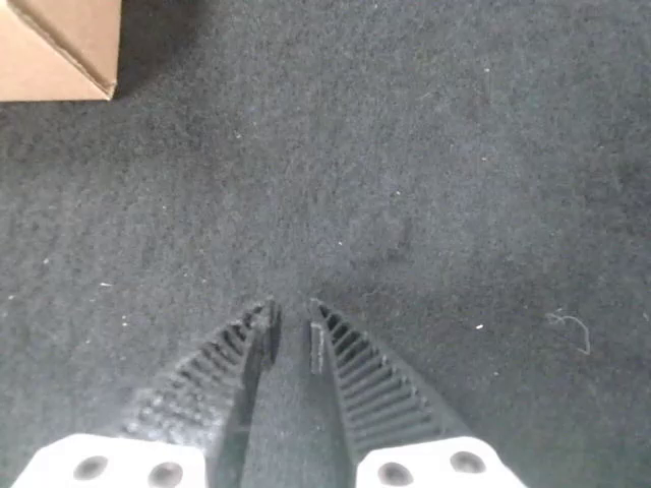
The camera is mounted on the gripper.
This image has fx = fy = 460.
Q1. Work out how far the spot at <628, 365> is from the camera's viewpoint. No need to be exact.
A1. About 12 cm from the camera.

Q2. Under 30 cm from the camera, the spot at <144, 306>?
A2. Yes.

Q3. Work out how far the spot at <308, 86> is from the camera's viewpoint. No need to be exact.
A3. Close to 14 cm.

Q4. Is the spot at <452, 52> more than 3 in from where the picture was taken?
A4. Yes.

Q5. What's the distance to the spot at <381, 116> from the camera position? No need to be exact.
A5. Close to 14 cm.

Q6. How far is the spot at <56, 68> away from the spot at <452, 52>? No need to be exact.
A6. Somewhere around 12 cm.

